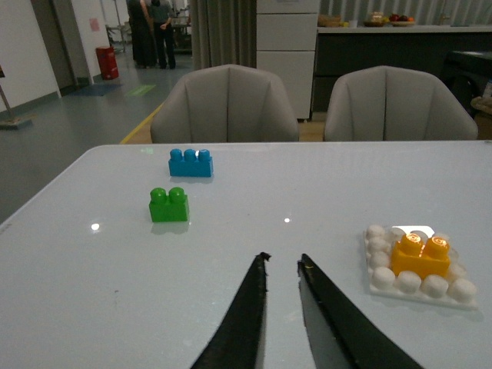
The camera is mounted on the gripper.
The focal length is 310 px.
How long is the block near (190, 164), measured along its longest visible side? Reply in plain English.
The object referred to as the block near (190, 164) is roughly 3.9 inches long.

